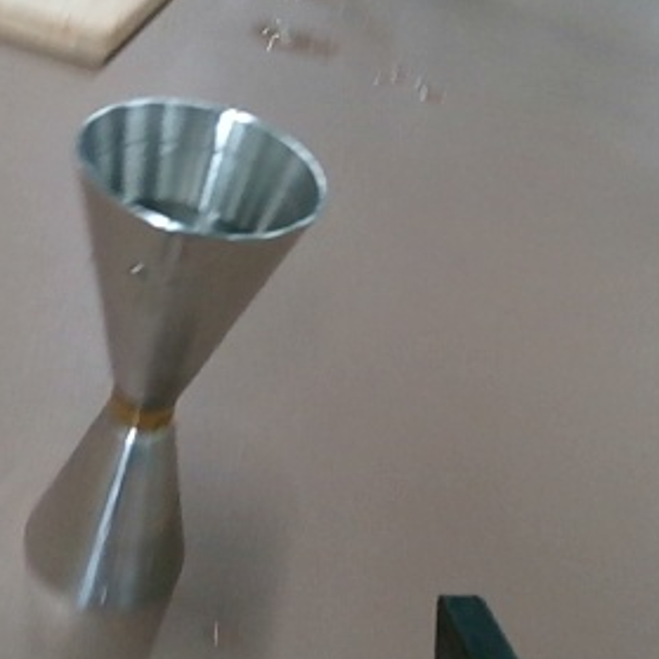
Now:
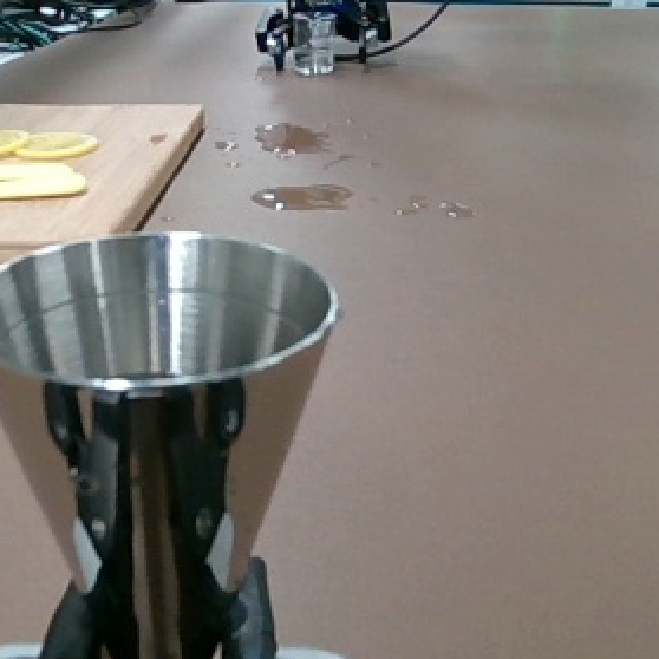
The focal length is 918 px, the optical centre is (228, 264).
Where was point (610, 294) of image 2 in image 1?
[531, 204]
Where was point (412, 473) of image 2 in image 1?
[316, 303]
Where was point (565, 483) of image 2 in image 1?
[434, 342]
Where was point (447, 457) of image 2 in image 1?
[348, 298]
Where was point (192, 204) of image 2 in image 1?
[194, 19]
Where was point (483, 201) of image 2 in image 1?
[454, 91]
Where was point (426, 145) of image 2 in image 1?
[423, 22]
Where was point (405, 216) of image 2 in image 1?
[381, 85]
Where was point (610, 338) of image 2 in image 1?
[515, 241]
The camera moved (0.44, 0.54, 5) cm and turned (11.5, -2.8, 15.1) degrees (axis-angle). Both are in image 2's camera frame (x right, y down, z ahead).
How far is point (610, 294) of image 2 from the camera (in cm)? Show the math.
In image 1: (531, 204)
Lens distortion: small
With the camera's turn undone = (531, 204) rotated by (-11.5, 2.8, -15.1) degrees = (578, 303)
Parallax in x = 578 − 610 = -32 px
Pixels from centre = 578 − 228 = 350 px
Depth = (focal length × move right − pixels from centre × move ahead) ÷ parallax = (918 × 0.44 − 350 × 5) ÷ (-32) = (403.92 − 1750) ÷ (-32) = -1346.08 ÷ (-32) = 42.1 cm
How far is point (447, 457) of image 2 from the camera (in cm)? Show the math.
In image 1: (348, 298)
Lens distortion: small
With the camera's turn undone = (348, 298) rotated by (-11.5, 2.8, -15.1) degrees = (427, 445)
Parallax in x = 427 − 447 = -20 px
Pixels from centre = 427 − 228 = 199 px
Depth = (focal length × move right − pixels from centre × move ahead) ÷ parallax = (918 × 0.44 − 199 × 5) ÷ (-20) = (403.92 − 995) ÷ (-20) = -591.08 ÷ (-20) = 29.6 cm
